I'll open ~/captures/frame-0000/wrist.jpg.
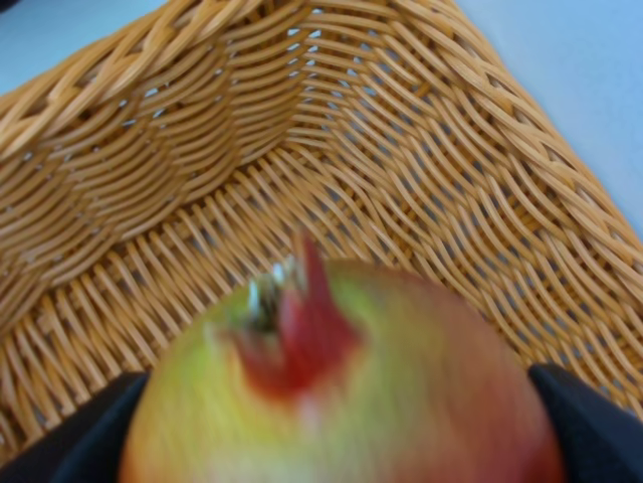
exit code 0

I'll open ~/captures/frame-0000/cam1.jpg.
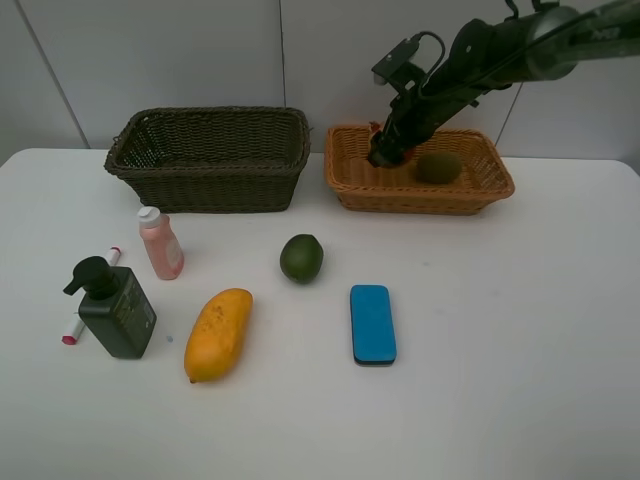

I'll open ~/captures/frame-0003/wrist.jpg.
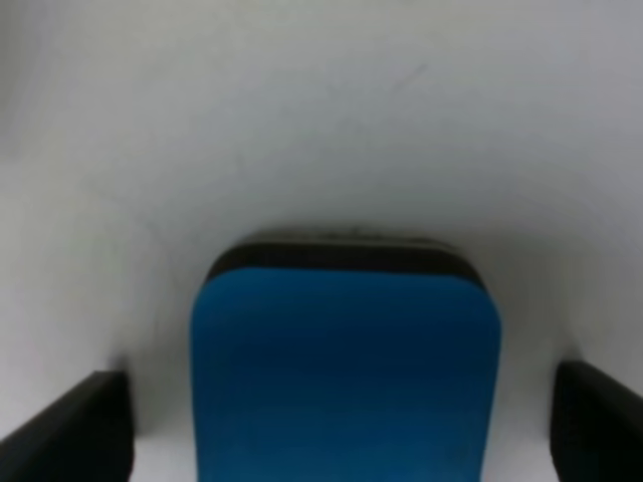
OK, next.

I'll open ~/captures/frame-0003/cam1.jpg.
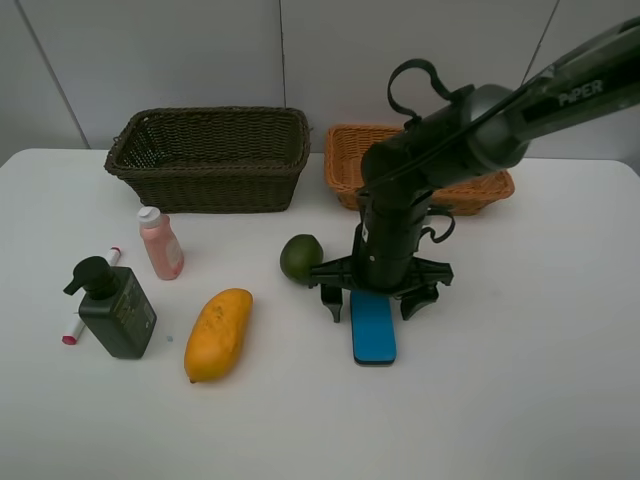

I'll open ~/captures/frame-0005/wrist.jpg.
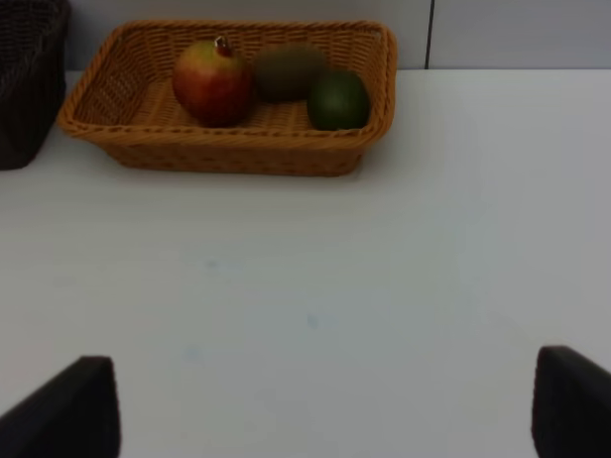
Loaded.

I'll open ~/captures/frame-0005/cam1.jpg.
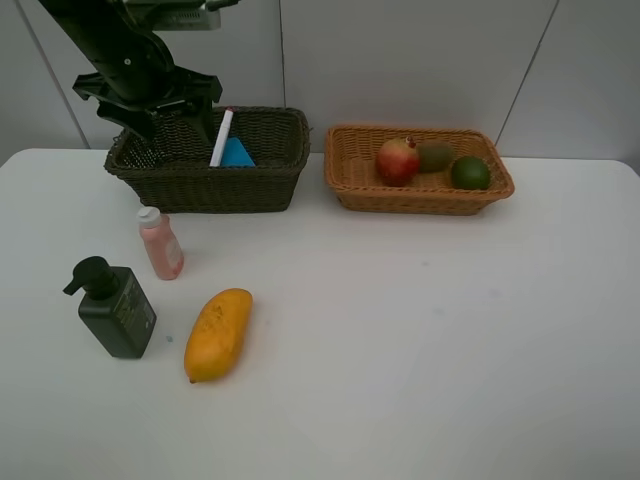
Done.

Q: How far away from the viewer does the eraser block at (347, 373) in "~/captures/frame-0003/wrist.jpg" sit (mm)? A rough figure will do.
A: Approx. 100 millimetres
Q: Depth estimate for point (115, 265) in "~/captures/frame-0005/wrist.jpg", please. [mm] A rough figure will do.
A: Approx. 501 millimetres
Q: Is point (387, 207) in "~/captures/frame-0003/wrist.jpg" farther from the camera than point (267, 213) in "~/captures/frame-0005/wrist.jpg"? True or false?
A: False
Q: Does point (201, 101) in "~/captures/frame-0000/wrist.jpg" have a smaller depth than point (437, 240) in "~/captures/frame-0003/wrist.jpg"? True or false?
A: False
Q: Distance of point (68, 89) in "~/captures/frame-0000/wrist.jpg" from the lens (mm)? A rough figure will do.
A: Approx. 137 millimetres
